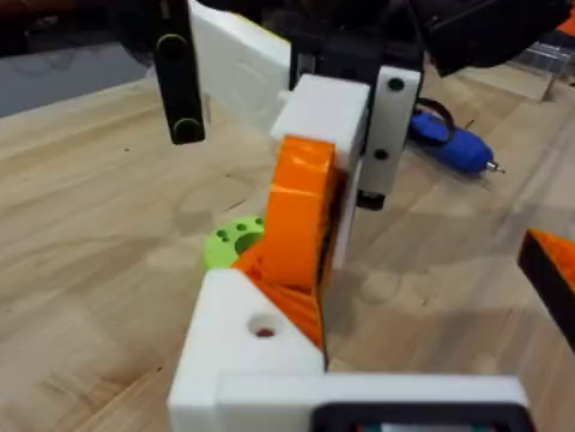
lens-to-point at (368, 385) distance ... 0.083m
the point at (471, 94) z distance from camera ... 0.751m
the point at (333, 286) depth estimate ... 0.381m
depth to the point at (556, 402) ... 0.305m
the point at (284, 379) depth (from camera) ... 0.089m
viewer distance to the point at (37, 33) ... 1.370m
